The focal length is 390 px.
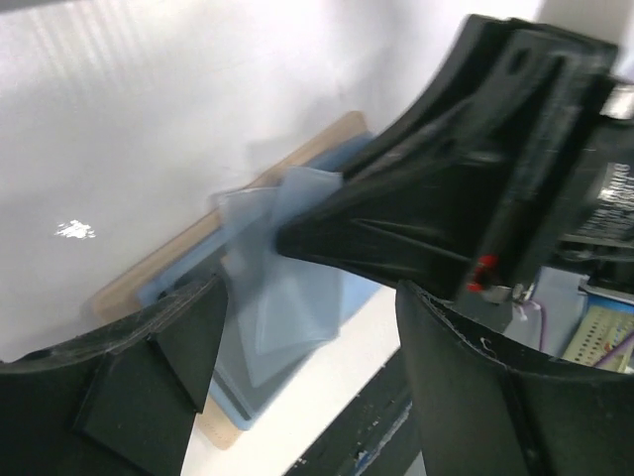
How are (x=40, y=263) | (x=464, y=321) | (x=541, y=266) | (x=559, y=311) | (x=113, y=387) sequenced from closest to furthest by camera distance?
(x=113, y=387) < (x=464, y=321) < (x=40, y=263) < (x=541, y=266) < (x=559, y=311)

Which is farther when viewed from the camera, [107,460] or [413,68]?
[413,68]

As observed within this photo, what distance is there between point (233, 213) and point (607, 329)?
32.30 inches

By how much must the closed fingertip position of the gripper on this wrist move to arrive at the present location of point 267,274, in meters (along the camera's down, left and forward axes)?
(-0.001, 0.020, 0.032)

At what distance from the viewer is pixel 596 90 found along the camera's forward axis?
116 millimetres

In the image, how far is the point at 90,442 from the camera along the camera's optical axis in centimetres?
6.6

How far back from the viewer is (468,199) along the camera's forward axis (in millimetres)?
140

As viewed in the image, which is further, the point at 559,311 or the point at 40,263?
the point at 559,311

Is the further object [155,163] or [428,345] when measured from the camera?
[155,163]

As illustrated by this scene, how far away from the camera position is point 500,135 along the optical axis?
12.8cm

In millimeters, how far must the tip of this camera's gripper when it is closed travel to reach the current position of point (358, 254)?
28

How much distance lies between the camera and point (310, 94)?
0.610 ft

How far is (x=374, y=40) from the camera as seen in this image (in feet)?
0.686

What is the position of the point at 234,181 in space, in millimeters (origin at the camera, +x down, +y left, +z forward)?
(-26, 37, 167)

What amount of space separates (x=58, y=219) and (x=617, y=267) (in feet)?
1.436

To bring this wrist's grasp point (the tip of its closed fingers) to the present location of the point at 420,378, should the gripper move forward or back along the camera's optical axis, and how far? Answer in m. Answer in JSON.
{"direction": "back", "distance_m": 0.041}

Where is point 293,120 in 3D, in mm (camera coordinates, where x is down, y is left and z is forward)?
(-57, 13, 182)

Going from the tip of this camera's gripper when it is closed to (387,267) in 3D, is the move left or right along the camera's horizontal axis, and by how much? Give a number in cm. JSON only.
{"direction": "right", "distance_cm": 3.3}

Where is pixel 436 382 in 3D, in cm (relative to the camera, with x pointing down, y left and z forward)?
(3.4, -2.8, 9.3)

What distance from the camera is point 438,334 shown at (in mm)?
91

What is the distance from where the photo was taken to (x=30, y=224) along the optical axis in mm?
119

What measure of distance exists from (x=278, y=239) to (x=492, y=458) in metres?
0.124

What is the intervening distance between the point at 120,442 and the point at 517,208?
13.7 centimetres

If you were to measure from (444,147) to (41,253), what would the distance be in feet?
0.453

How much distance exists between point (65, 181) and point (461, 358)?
5.00 inches

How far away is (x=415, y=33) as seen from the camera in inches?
9.15

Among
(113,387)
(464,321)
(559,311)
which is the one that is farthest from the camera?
(559,311)
